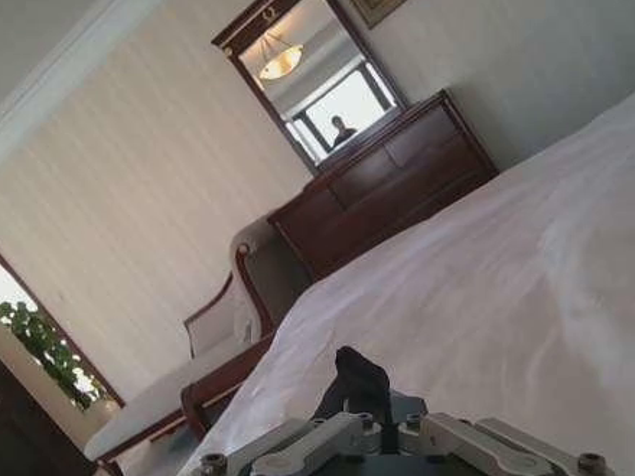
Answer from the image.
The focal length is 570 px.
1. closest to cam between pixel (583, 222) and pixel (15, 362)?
pixel (583, 222)
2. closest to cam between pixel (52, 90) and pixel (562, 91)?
pixel (562, 91)
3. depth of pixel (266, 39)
It's roughly 11.0 feet from the lens.
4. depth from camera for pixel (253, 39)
Estimated at 11.0 feet.
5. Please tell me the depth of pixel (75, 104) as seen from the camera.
Around 12.5 feet.
